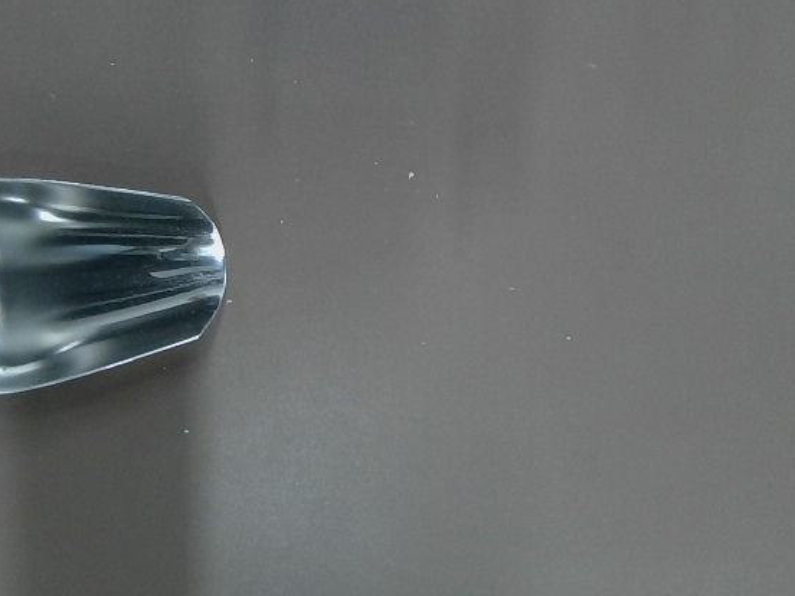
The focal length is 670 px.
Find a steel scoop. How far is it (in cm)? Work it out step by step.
Position in the image: (23, 282)
Edges: (52, 182), (52, 383)
Apparent span = 383 - 182 = 201 px
Physical span ≈ 9.4 cm
Distance = focal length * physical span / apparent span = 670 * 9.4 / 201 = 31.3 cm
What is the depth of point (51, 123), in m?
0.334
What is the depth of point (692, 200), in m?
0.353
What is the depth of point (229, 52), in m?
0.336
